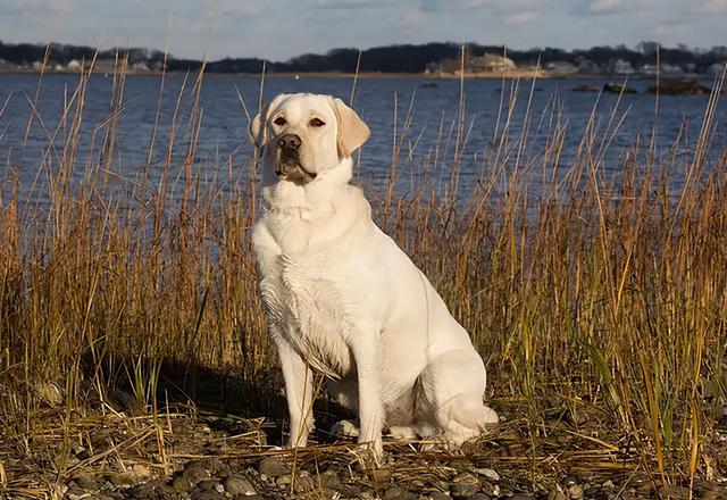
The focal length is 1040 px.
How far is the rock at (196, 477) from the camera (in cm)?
381.2
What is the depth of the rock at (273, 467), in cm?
389.3
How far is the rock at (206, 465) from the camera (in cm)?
391.6
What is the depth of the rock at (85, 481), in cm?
369.0
